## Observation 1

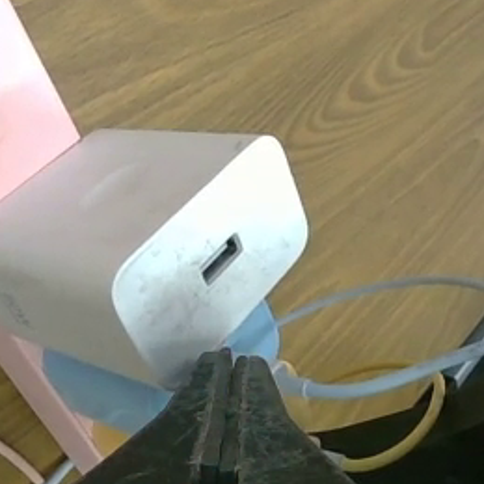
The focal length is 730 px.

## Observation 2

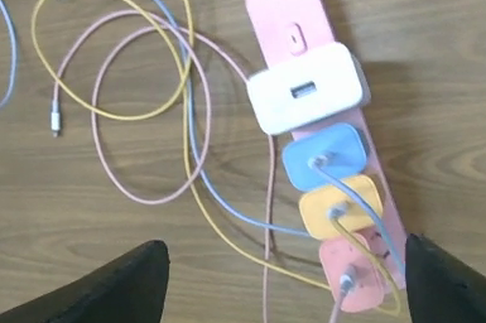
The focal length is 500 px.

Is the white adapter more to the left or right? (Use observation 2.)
Right.
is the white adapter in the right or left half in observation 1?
Left.
